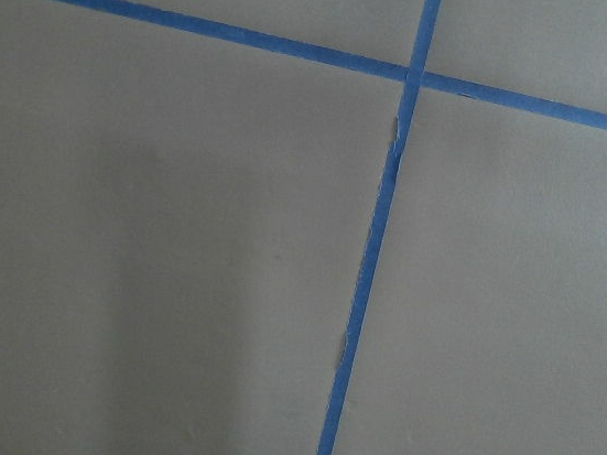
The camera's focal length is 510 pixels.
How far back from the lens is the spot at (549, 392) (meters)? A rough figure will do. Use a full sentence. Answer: Measured from the camera, the spot at (549, 392) is 0.35 meters away.
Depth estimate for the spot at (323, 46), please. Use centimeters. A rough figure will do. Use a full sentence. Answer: The estimated depth of the spot at (323, 46) from the camera is 33 centimeters.
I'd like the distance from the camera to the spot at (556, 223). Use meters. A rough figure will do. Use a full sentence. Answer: The range from the camera to the spot at (556, 223) is 0.34 meters.
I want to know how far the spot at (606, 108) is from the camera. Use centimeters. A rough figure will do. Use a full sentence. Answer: The camera is separated from the spot at (606, 108) by 33 centimeters.
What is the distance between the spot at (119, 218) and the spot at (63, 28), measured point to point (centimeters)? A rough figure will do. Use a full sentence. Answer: In the real scene, the spot at (119, 218) and the spot at (63, 28) are separated by 13 centimeters, point to point.
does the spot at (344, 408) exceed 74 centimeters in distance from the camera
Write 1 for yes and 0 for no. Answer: 0
